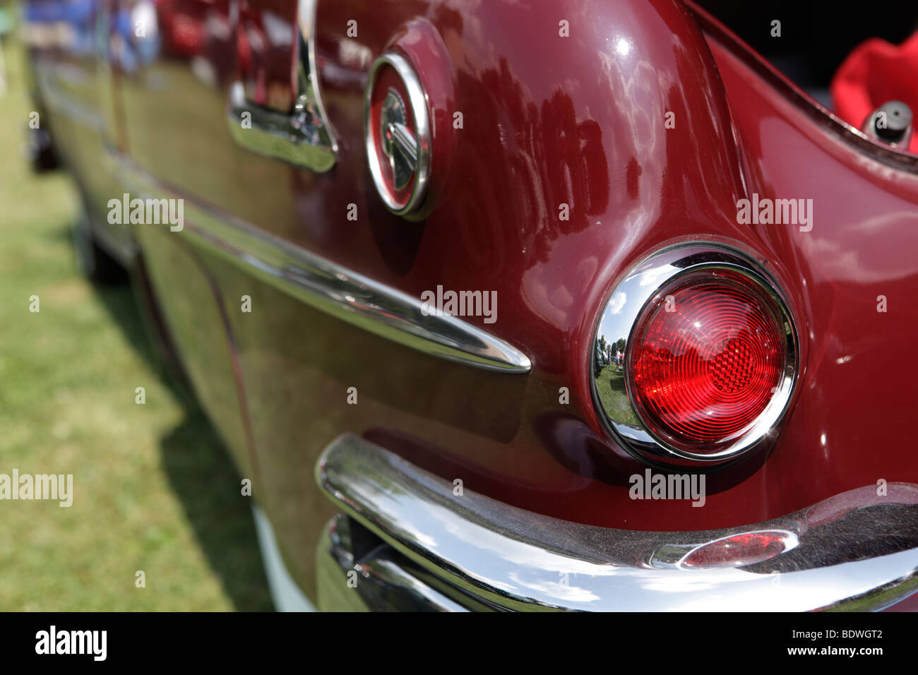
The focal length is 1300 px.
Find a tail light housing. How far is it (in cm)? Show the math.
Pixel: (694, 358)
Opposite edges: (669, 463), (719, 248)
Span in the image = √((719 − 669)² + (463 − 248)²) = 221 px
Physical span ≈ 14.6 cm
Distance = focal length × physical span ÷ span in the image = 1300 × 14.6 ÷ 221 = 85.9 cm
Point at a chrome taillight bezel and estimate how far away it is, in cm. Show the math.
Pixel: (633, 314)
Opposite edges: (680, 246), (688, 464)
Span in the image = √((688 − 680)² + (464 − 246)²) = 218 px
Physical span ≈ 14.4 cm
Distance = focal length × physical span ÷ span in the image = 1300 × 14.4 ÷ 218 = 85.9 cm
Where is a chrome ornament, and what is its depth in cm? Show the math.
Pixel: (398, 138)
Opposite edges: (391, 51), (404, 215)
Span in the image = √((404 − 391)² + (215 − 51)²) = 165 px
Physical span ≈ 11.6 cm
Distance = focal length × physical span ÷ span in the image = 1300 × 11.6 ÷ 165 = 91.4 cm
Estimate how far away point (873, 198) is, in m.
0.91
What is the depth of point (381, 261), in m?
0.97
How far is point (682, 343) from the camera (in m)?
0.85
